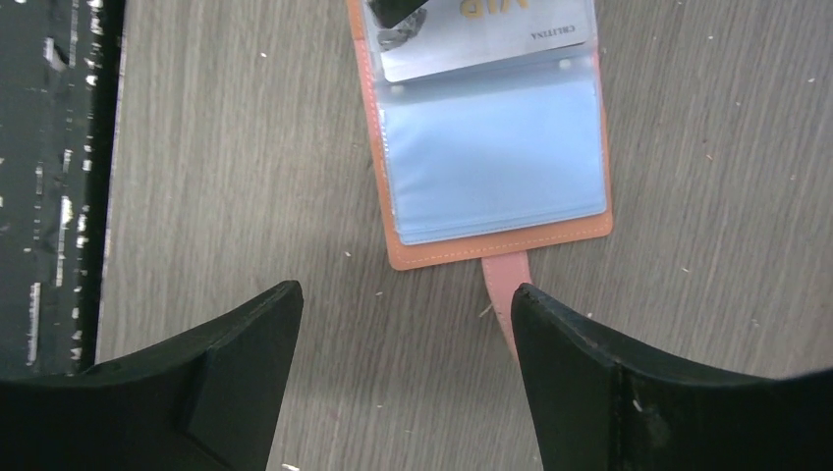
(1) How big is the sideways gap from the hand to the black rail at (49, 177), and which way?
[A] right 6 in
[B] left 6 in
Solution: [B]
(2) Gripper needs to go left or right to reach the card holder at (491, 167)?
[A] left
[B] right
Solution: [B]
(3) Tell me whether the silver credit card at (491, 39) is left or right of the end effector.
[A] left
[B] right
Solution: [B]
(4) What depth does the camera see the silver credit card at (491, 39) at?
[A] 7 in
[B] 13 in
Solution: [A]
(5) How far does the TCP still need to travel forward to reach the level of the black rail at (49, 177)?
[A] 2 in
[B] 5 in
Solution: [A]
